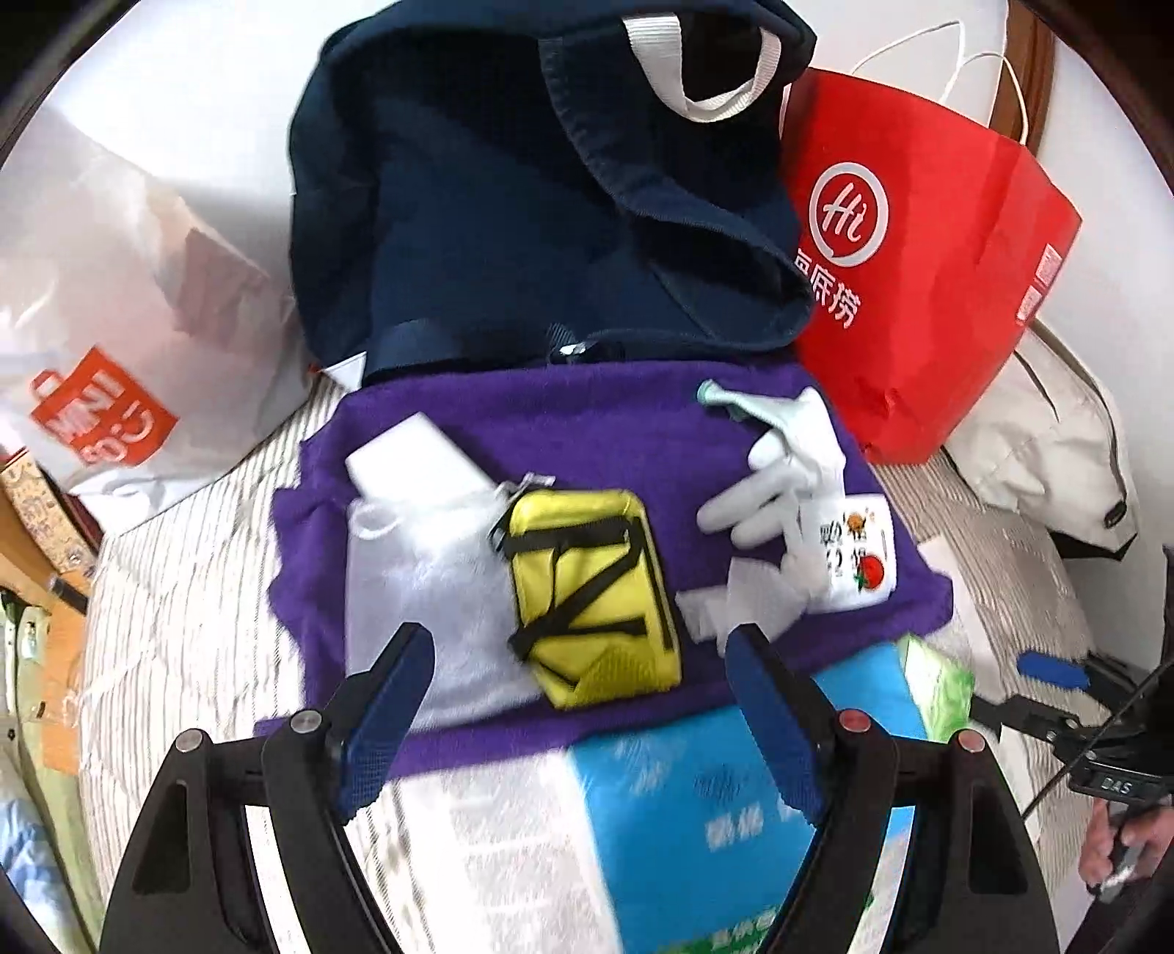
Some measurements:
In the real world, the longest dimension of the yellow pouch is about 10 centimetres.
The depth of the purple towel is 29 centimetres.
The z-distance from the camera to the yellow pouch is 19 centimetres.
